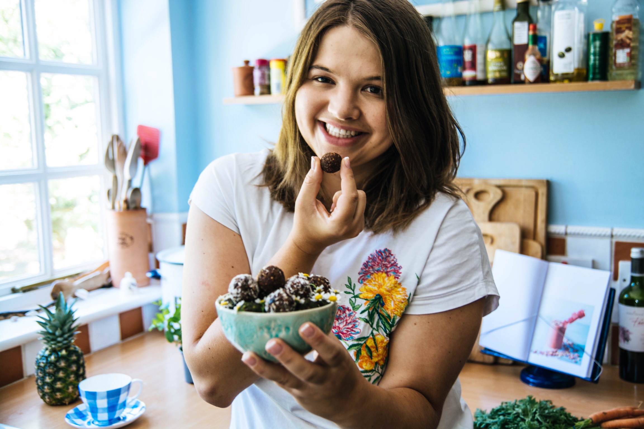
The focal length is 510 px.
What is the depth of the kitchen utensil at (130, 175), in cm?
191.1
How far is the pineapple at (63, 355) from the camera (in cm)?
132.2
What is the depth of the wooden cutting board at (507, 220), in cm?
153.0
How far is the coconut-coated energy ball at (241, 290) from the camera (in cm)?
50.9
